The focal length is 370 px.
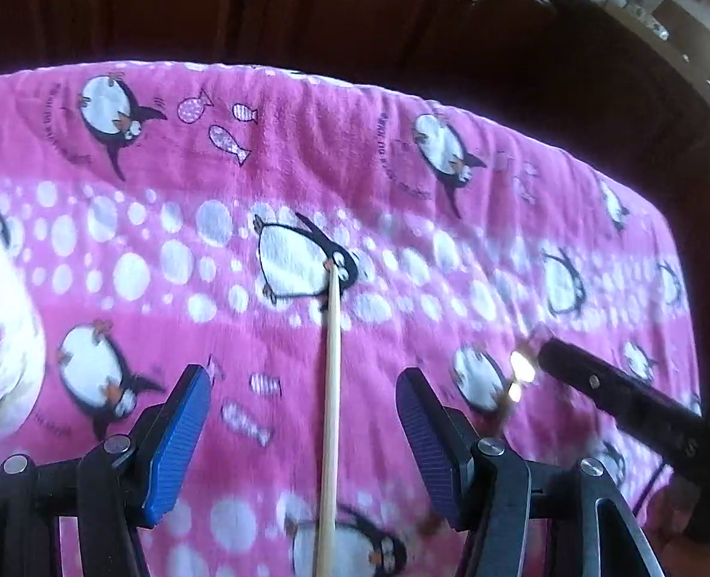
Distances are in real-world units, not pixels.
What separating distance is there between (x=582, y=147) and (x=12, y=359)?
105.8 cm

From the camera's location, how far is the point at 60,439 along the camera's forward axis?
0.11 metres

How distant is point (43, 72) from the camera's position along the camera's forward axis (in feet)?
0.42

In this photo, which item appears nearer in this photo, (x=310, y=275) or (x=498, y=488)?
(x=498, y=488)

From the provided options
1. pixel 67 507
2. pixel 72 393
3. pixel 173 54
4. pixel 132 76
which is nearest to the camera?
pixel 67 507

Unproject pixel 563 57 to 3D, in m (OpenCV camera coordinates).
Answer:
(0.585, -0.603, 0.725)

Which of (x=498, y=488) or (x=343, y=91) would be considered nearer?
(x=498, y=488)

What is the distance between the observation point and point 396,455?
0.505 ft

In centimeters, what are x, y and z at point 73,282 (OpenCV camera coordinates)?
(-13.2, -0.3, 13.7)

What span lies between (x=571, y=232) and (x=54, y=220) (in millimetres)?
338

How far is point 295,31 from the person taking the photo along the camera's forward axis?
60.8 cm

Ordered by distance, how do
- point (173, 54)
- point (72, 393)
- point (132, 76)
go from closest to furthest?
point (72, 393)
point (132, 76)
point (173, 54)

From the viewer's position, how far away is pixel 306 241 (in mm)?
189

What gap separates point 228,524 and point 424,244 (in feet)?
0.57

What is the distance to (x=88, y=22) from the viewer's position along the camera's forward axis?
426 millimetres

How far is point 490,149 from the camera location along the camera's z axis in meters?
0.22

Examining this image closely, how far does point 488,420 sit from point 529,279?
0.10 meters

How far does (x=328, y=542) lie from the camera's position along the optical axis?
125 mm

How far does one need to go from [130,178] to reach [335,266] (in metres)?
0.12

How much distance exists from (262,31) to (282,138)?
614mm

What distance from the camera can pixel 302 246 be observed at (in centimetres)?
18.7

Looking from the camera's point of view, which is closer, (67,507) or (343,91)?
(67,507)

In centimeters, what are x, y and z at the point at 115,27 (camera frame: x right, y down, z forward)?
(-44.1, -51.6, 46.5)
